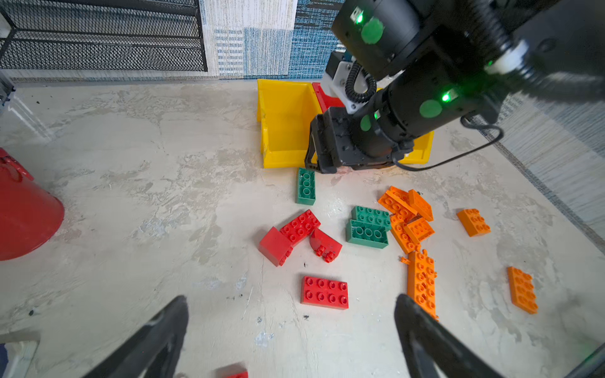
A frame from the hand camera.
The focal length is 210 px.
- Would telling the robot to swing its gripper leftward in the camera frame send it away from it or toward it, with respect to the red lego seen at column 324, row 293?
= away from it
- Does the right half of the photo contain more or less of the red bin seen at column 43, row 213 than the left half?
= less
